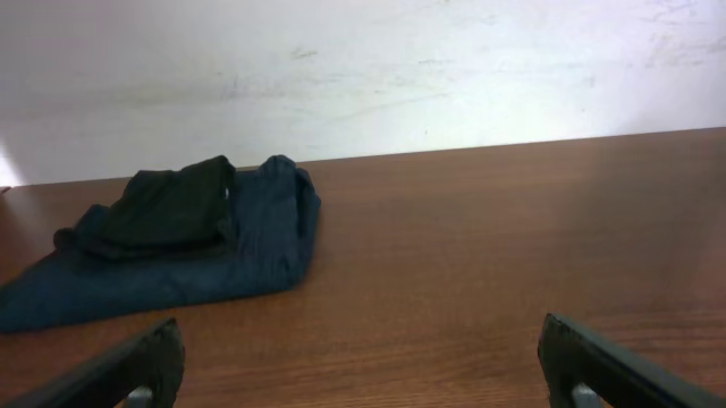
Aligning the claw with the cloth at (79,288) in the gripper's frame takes 9.9 inches left and 5.3 inches down.
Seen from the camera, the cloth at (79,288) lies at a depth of 12.7 inches.
